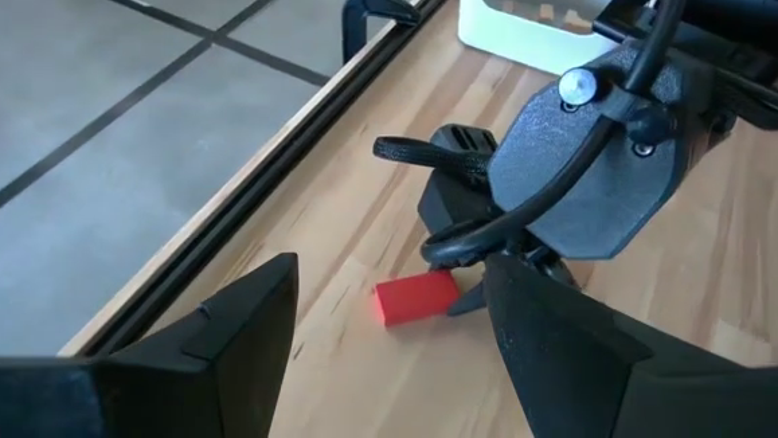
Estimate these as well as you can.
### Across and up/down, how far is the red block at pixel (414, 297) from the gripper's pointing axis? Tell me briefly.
You'd move 3.1 centimetres right and 12.6 centimetres down.

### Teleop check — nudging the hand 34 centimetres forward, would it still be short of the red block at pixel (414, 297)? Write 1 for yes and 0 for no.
0

